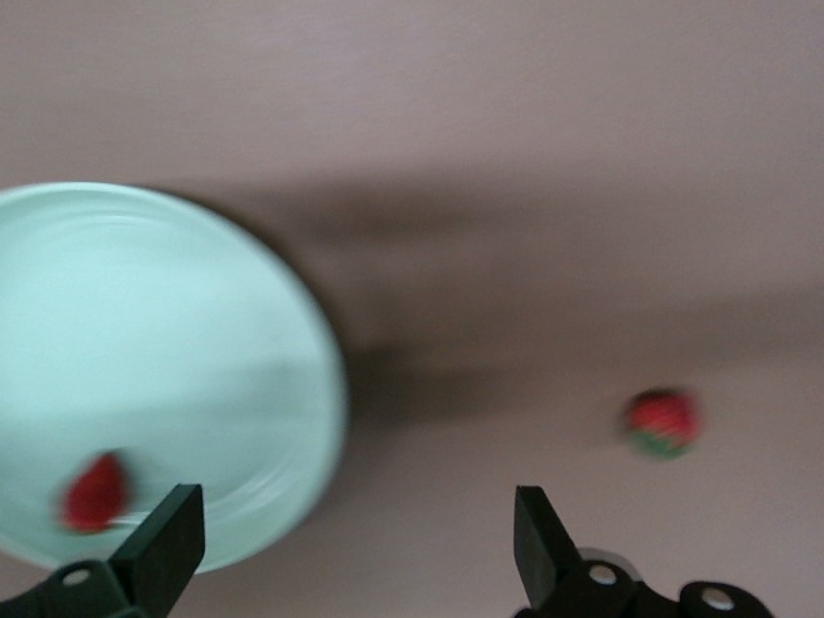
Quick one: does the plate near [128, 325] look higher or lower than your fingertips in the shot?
Higher
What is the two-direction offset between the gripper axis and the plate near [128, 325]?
Left by 4.5 inches; up by 1.7 inches
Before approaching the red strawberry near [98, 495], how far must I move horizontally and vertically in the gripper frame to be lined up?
Left by 5.3 inches; down by 1.7 inches
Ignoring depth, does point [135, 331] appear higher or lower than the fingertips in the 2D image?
Higher
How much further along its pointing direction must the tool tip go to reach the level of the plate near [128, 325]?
3.4 inches
